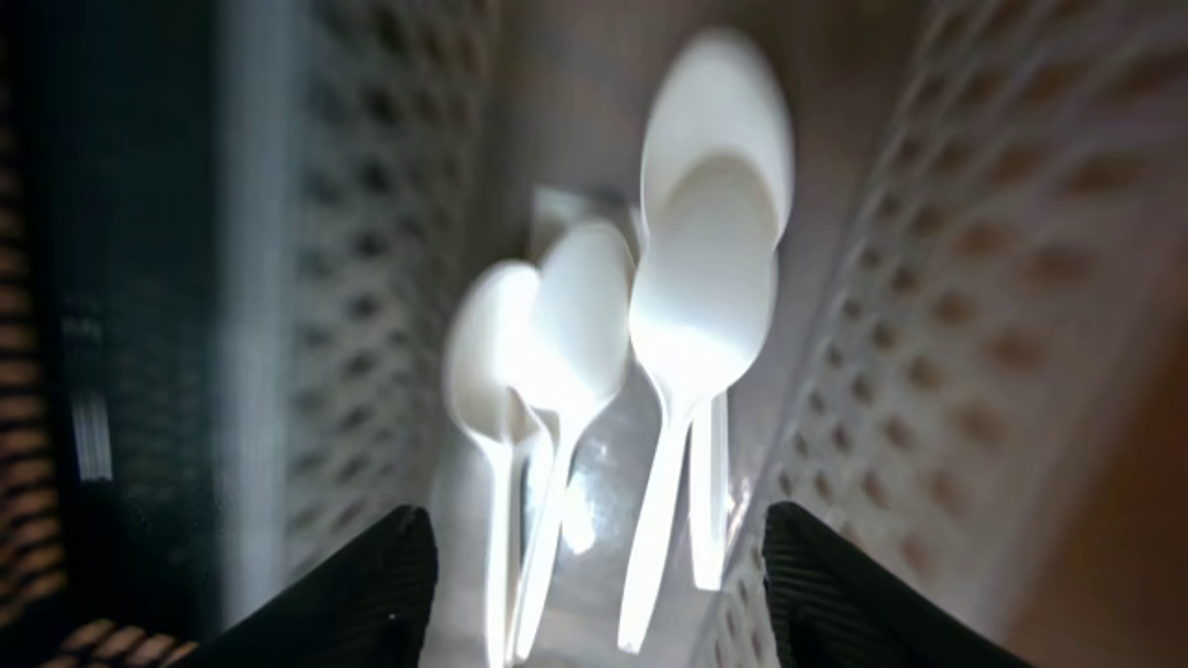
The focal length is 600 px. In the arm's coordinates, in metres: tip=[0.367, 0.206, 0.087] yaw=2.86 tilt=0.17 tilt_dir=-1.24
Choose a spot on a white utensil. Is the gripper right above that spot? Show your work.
White utensil: pixel (570, 377)
Spot straight below the gripper: (617, 373)
Error right in the image ≈ -0.013 m
Error up in the image ≈ 0.001 m
Image right, in the arm's axes = (cos(yaw), sin(yaw)) = (cos(2.86), sin(2.86)) = (-0.961, 0.278)
Image up, in the arm's axes = (-sin(yaw), cos(yaw)) = (-0.278, -0.961)
Move = error right × image right + error up × image up = -0.013 × (-0.961, 0.278) + 0.001 × (-0.278, -0.961) = (0.012, -0.005) m
New position = tip + move = (0.367, 0.206) + (0.012, -0.005) = (0.379, 0.201) m
Distance to move = √(0.012² + (-0.005)²) = 0.013 m
Lined up (within 0.02 m)? 0.013 < 0.02, so yes
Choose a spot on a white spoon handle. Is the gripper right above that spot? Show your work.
White spoon handle: pixel (654, 529)
Spot straight below the gripper: (617, 373)
Error right in the image ≈ 0.013 m
Error up in the image ≈ -0.063 m
Image right, in the arm's axes = (cos(yaw), sin(yaw)) = (cos(2.86), sin(2.86)) = (-0.961, 0.278)
Image up, in the arm's axes = (-sin(yaw), cos(yaw)) = (-0.278, -0.961)
Move = error right × image right + error up × image up = 0.013 × (-0.961, 0.278) + (-0.063) × (-0.278, -0.961) = (0.005, 0.064) m
New position = tip + move = (0.367, 0.206) + (0.005, 0.064) = (0.372, 0.270) m
Distance to move = √(0.005² + 0.064²) = 0.064 m
Lined up (within 0.02 m)? 0.064 ≥ 0.02, so no
